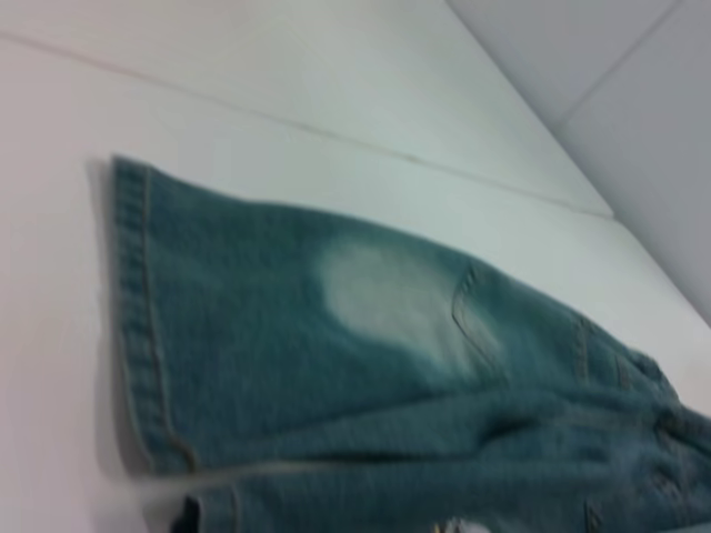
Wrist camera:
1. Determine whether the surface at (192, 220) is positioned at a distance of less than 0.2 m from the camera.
No
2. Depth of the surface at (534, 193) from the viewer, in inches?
It's roughly 30.4 in from the lens.
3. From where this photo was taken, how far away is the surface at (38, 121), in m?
0.342 m from the camera.
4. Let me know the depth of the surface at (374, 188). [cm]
Roughly 52.6 cm.
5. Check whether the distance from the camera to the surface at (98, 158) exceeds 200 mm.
Yes
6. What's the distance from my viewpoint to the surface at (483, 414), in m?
Close to 0.375 m.
